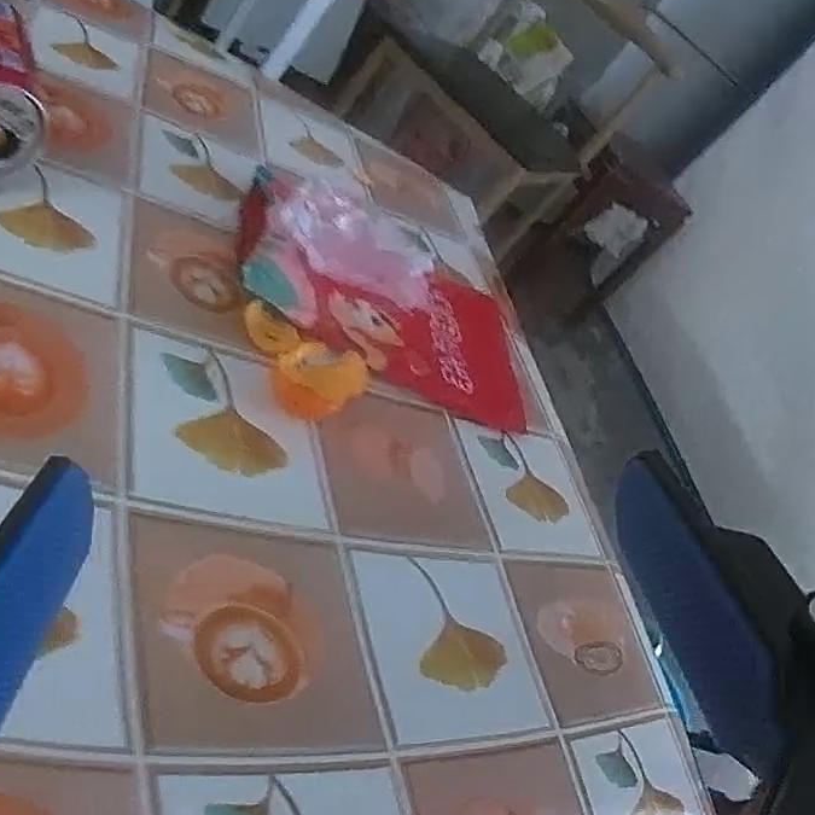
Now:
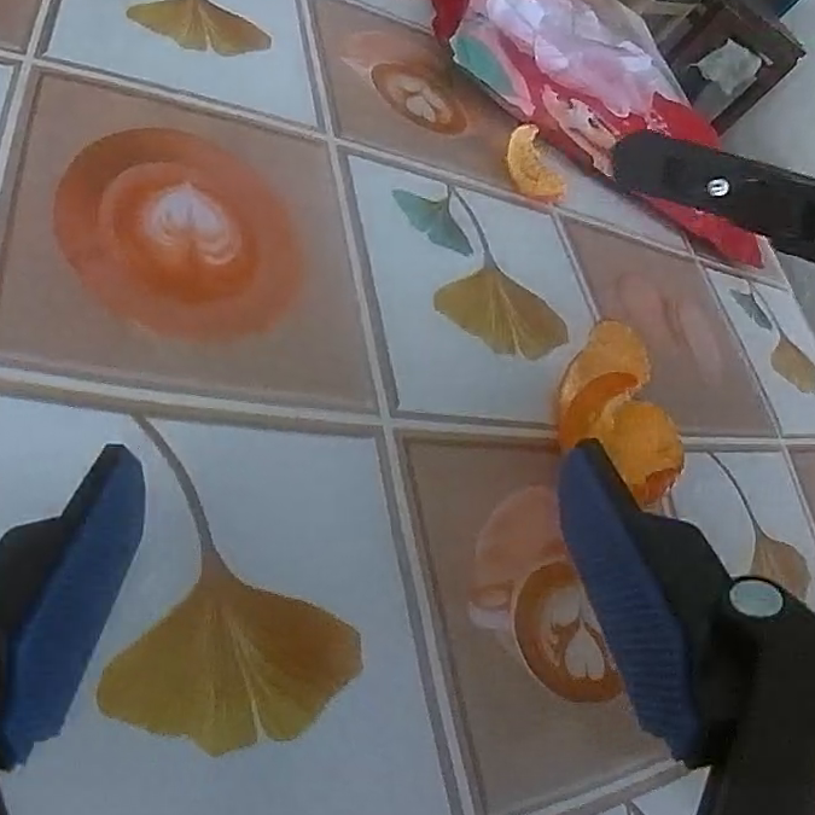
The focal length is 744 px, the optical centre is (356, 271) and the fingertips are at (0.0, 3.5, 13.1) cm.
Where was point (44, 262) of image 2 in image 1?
out of view
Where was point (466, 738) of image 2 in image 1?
[142, 697]
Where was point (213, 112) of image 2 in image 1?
[41, 294]
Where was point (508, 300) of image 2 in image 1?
[239, 434]
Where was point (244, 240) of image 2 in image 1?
[46, 380]
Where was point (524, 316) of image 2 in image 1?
[250, 446]
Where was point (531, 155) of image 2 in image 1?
[270, 329]
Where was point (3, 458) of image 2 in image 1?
out of view
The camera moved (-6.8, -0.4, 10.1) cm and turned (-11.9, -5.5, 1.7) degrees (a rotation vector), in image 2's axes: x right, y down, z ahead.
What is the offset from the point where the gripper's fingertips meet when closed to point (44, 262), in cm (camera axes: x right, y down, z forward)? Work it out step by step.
Match in image 1: out of view, so can't triangulate
Estimated depth ≈ 15.4 cm
Right of the camera ≈ -6.9 cm
Down from the camera ≈ -0.2 cm
From the fingertips = (right, down, depth) - fingertips = (-6.9, -0.2, 15.4) - (0.0, 3.5, 13.1) = (-6.9, -3.7, 2.3) cm
Between the fingers? no
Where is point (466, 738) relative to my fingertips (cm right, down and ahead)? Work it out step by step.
Match in image 1: (142, 697)
Lens distortion: too large to triangulate
Estimated depth ≈ 13.2 cm
Right of the camera ≈ 2.3 cm
Down from the camera ≈ 9.8 cm
From the fingertips = (right, down, depth) - fingertips = (2.3, 9.8, 13.2) - (0.0, 3.5, 13.1) = (2.3, 6.3, 0.1) cm
Between the fingers? no
